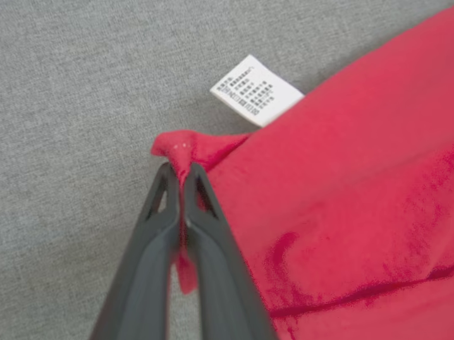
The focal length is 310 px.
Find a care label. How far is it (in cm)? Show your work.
Location: (257, 94)
Opposite edges: (229, 72), (282, 112)
Size in the image = √((282 − 229)² + (112 − 72)²) = 66 px
Actual size ≈ 2.8 cm
Depth = focal length × actual size ÷ size in the image = 310 × 2.8 ÷ 66 = 13.2 cm
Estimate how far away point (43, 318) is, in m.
0.139
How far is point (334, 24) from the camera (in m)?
0.180
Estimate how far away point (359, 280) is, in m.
0.149
